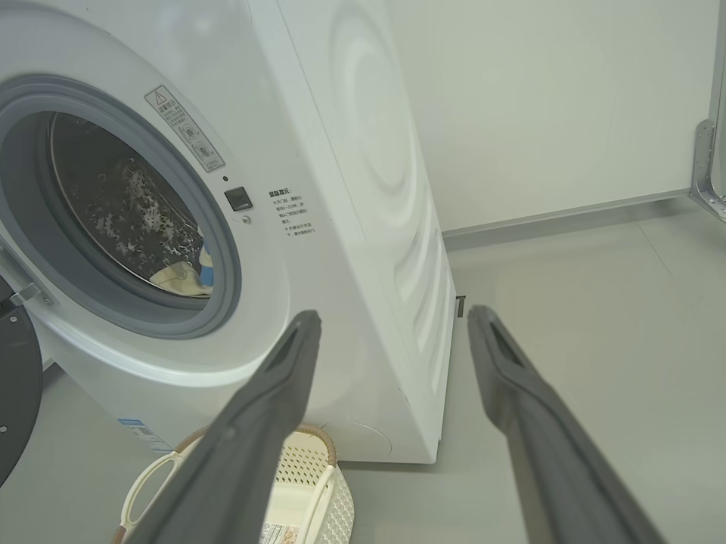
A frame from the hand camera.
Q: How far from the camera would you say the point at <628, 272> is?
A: About 753 millimetres from the camera.
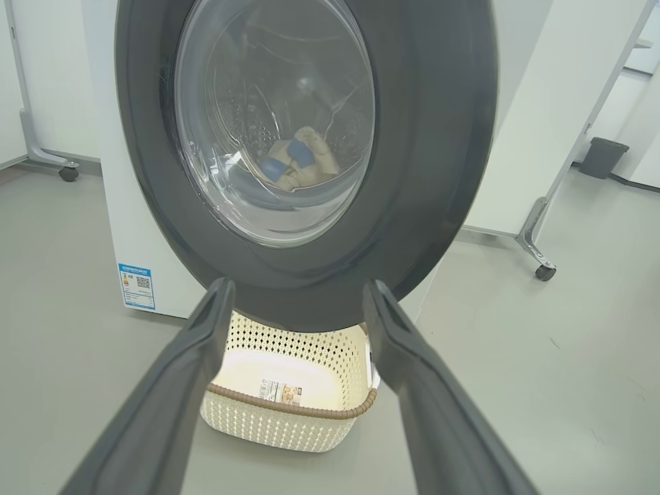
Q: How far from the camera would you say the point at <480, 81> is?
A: About 216 millimetres from the camera.
